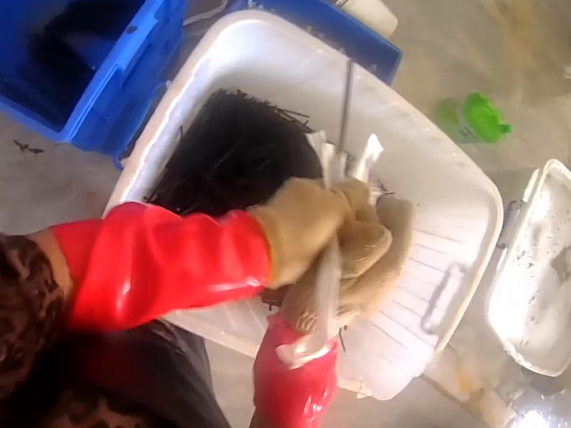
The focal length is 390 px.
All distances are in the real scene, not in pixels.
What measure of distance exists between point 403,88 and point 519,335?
101.4cm

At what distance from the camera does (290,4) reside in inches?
43.63

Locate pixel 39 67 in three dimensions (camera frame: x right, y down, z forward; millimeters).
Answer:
(-506, -330, 660)

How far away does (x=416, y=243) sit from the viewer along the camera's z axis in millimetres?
938

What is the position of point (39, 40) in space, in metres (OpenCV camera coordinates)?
(-0.509, -0.392, 0.648)

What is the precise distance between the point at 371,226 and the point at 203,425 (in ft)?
0.735

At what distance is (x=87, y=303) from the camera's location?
9.97 inches

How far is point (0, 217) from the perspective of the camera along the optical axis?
3.286 feet

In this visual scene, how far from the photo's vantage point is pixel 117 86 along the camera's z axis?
0.666 m

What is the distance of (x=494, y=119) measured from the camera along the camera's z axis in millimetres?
1196

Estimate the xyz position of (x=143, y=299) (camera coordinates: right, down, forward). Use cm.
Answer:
(-10.6, 6.4, 27.1)

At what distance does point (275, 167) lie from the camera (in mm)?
940

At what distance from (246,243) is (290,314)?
103 mm

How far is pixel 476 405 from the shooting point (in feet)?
5.191

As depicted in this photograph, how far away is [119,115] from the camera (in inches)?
29.29

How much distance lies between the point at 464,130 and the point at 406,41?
420 millimetres

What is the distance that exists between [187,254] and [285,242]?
8.1cm
